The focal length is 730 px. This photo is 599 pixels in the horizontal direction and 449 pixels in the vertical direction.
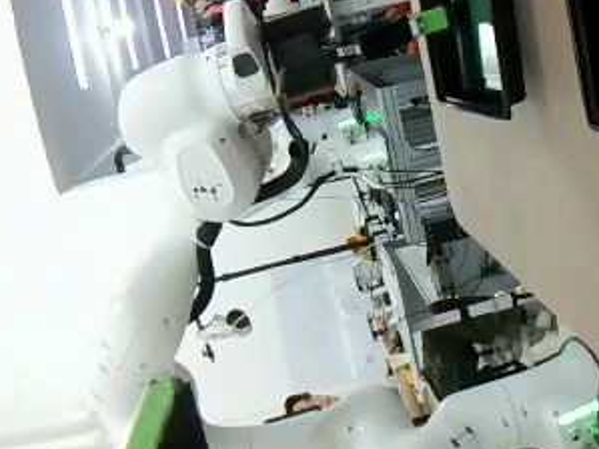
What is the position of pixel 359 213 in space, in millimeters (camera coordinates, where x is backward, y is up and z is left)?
(-3251, 49, -268)

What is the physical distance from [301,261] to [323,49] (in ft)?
7.850

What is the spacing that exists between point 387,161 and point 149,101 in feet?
6.280

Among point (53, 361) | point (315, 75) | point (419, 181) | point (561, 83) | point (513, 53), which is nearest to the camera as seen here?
point (561, 83)

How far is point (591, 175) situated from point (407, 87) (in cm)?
201.4

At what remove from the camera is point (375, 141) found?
9.132 feet

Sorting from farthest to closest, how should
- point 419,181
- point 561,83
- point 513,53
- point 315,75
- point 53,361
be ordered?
point 53,361, point 419,181, point 315,75, point 513,53, point 561,83

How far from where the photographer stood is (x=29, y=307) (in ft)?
14.709

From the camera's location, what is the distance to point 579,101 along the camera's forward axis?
1.736 feet

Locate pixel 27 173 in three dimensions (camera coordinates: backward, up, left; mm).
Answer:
(-4243, 290, 1681)

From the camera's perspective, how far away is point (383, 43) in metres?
0.722

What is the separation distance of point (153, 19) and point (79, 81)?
6.050 ft

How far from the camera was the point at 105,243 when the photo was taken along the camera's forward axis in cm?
445.9

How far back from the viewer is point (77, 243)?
4426mm

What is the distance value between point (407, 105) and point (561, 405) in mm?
1792

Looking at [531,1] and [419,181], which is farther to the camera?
[419,181]

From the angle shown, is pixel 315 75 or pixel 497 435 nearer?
pixel 315 75

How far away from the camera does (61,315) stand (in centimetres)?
452.9

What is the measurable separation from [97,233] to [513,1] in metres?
4.102

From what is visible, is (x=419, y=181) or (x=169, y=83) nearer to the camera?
(x=169, y=83)

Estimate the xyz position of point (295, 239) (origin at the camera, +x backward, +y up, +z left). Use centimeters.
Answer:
(-341.4, -7.1, 2.1)

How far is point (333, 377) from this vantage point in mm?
2636

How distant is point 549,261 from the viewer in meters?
0.698
